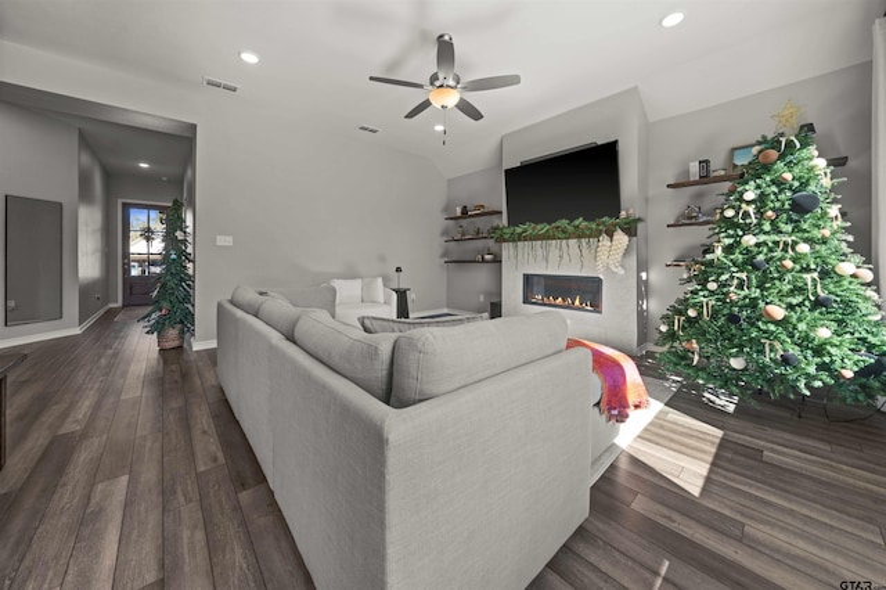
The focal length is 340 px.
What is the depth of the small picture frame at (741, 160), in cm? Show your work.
Opposite edges: (740, 145), (740, 172)
Actual span ≈ 27.0 cm
Apparent span = 172 - 145 = 27 px
Depth = focal length · actual span / apparent span = 340 · 27.0 / 27 = 340.0 cm
